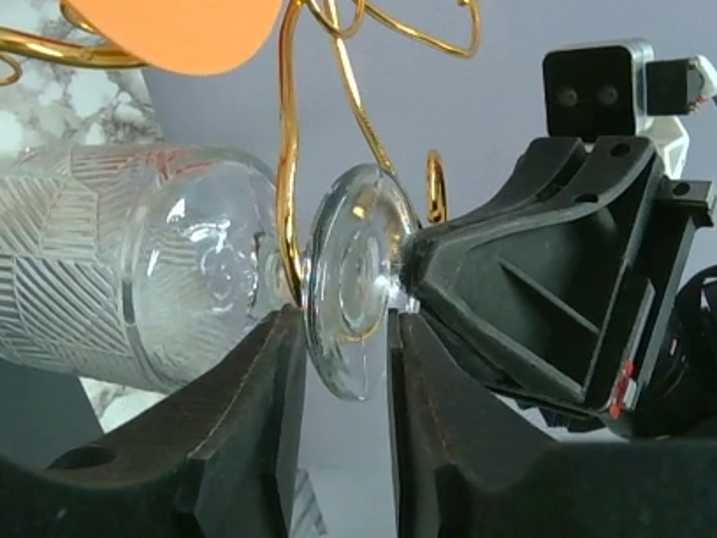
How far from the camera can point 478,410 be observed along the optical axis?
0.294 ft

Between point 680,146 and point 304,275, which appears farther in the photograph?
point 680,146

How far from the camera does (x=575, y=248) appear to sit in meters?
0.230

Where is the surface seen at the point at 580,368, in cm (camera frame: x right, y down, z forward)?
(7.1, 3.2, 21.9)

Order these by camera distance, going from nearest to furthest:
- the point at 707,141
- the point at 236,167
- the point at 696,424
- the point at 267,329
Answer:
1. the point at 267,329
2. the point at 236,167
3. the point at 696,424
4. the point at 707,141

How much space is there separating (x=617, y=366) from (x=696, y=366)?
3.72 inches

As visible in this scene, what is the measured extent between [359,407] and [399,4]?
40.8 centimetres

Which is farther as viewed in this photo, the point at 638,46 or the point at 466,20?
the point at 466,20

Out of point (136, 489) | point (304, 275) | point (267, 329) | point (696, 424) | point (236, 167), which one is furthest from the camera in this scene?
point (696, 424)

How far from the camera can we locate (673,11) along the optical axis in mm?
487

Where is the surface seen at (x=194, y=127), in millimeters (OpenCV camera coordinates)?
(-158, -137, 663)

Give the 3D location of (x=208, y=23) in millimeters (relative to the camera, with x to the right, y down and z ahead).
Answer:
(-26, -42, 117)

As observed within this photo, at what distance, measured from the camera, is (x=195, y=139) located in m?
0.667

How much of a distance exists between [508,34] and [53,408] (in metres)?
0.425

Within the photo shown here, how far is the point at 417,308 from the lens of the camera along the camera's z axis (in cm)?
18.7

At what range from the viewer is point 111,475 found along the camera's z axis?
2.52 inches

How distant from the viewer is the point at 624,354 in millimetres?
223

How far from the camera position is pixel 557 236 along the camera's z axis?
0.223m

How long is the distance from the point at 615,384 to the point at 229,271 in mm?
128

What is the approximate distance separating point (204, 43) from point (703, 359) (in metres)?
0.258

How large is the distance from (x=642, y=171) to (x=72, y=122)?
0.451 m

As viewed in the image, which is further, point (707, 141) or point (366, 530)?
point (366, 530)

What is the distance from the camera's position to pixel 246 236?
7.20 inches
